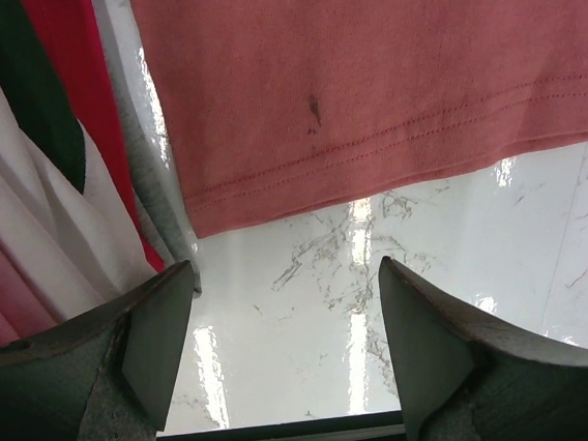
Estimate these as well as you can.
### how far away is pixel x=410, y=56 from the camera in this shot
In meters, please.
About 0.153 m

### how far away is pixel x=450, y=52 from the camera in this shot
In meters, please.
About 0.154 m

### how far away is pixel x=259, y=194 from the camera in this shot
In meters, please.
About 0.167 m

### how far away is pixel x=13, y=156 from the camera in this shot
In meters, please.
About 0.102 m

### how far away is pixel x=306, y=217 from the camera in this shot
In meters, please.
About 0.176 m

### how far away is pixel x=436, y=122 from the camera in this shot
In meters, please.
About 0.163 m

